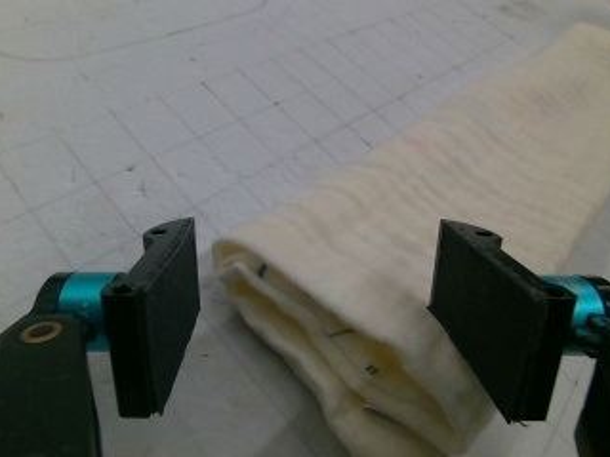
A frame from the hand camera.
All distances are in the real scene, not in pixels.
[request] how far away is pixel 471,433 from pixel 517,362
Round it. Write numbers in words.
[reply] two centimetres
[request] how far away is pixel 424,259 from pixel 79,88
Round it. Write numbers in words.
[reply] thirteen centimetres
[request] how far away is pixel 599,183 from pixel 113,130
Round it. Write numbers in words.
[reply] eighteen centimetres
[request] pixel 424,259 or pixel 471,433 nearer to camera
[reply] pixel 471,433
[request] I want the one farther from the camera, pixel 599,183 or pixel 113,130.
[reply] pixel 599,183
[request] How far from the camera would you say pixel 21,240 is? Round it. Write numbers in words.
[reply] ten centimetres
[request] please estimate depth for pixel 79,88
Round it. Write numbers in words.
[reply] fourteen centimetres
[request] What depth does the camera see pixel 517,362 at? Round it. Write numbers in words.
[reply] seven centimetres
